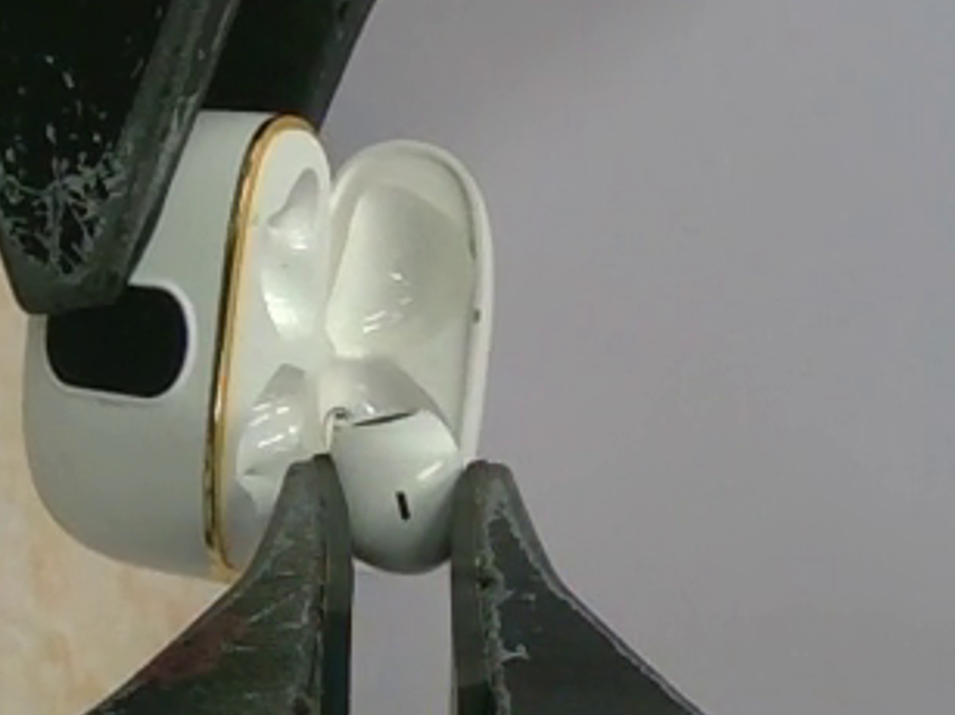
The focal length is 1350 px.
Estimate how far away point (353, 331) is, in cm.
16.4
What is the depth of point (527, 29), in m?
0.721
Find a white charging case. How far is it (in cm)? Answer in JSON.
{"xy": [300, 315], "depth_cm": 15.7}
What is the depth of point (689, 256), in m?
0.659
